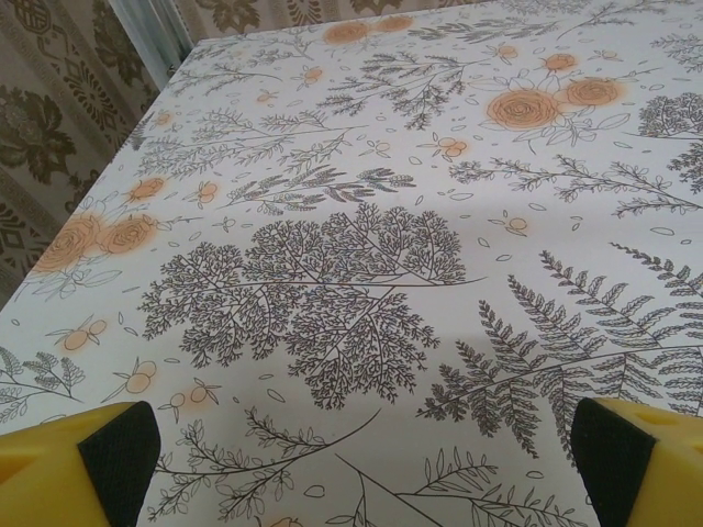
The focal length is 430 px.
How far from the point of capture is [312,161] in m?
0.256

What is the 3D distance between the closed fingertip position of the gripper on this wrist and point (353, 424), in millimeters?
66

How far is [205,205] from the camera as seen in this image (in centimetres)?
24.8

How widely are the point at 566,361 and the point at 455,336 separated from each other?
1.60 inches

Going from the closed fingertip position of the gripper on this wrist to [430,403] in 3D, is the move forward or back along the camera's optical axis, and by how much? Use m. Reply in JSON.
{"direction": "forward", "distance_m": 0.062}

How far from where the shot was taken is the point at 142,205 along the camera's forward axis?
26.0 centimetres

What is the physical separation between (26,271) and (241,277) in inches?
8.00

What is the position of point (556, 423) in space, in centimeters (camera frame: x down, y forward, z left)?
(5.4, 14.3, -6.8)

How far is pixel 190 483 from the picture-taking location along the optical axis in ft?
0.502

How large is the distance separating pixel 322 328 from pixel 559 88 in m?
0.207

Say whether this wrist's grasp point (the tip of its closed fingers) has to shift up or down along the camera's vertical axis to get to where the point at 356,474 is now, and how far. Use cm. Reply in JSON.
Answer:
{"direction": "down", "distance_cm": 3.7}

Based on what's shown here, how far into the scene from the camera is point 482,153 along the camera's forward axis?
0.766ft

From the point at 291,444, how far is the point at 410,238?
0.105m

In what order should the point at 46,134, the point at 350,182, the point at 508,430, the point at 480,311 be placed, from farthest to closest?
the point at 46,134 → the point at 350,182 → the point at 480,311 → the point at 508,430

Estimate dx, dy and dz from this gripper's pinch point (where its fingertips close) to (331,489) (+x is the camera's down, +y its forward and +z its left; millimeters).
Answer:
(42, 50, 10)

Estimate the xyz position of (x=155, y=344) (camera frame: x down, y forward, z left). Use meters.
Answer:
(0.036, 0.194, 0.091)

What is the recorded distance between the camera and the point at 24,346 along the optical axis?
207 millimetres

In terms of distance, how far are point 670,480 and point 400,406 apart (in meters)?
0.098

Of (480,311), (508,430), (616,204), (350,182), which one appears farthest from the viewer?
(350,182)

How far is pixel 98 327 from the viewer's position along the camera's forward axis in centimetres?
20.6

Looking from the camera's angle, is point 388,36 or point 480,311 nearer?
point 480,311

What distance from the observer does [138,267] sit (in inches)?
8.93

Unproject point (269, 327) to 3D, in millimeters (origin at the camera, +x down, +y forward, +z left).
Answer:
(28, 188, 38)

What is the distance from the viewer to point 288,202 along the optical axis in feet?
0.779

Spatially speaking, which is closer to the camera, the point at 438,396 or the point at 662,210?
the point at 438,396

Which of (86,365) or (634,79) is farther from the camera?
(634,79)

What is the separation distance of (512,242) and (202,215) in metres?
0.167
